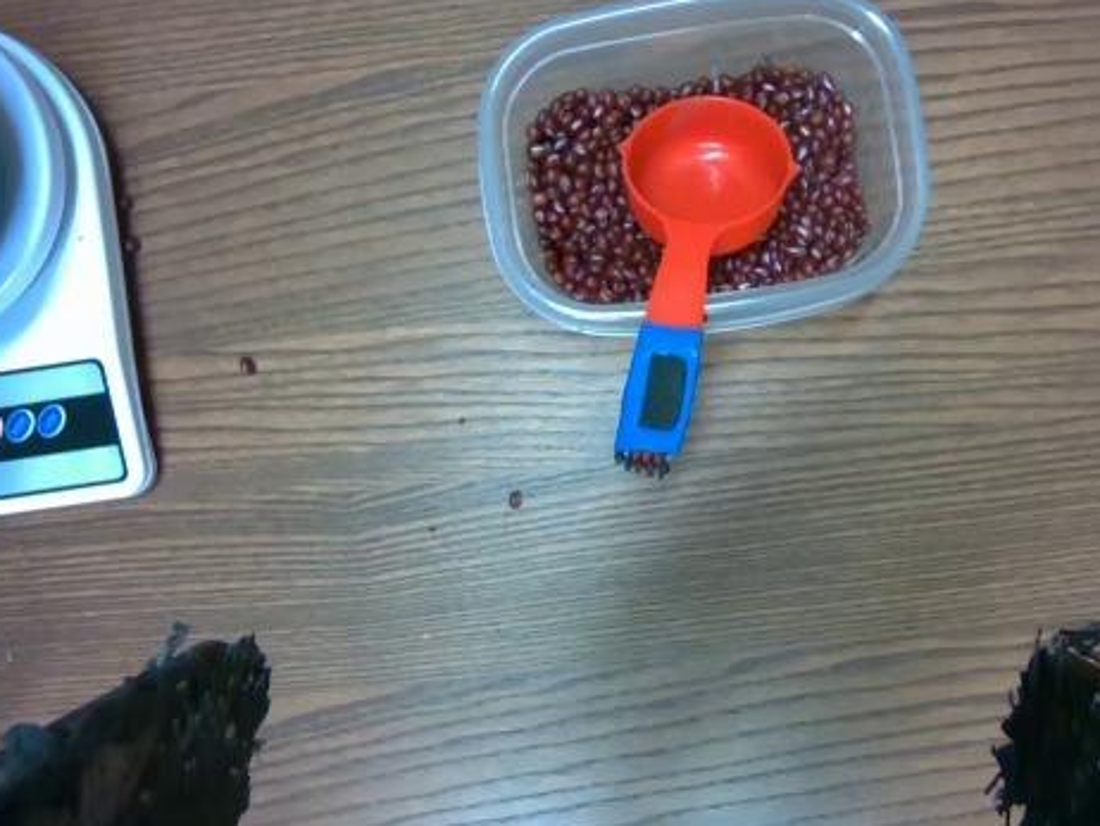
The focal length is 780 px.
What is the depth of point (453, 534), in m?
0.35
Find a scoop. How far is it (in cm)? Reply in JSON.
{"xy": [708, 165], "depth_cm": 31.5}
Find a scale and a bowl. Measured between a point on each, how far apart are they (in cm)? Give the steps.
Scale: pixel (20, 436), depth ~ 33.9 cm
Bowl: pixel (660, 39), depth ~ 28.9 cm
Gap across the image ~ 32.1 cm
Depth gap = 33.9 - 28.9 = 5.0 cm
Total distance = sqrt(gap across the image**2 + depth gap**2) = sqrt(32.1**2 + 5.0**2) = 32.5 cm
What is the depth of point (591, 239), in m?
0.31
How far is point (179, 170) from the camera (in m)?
0.36
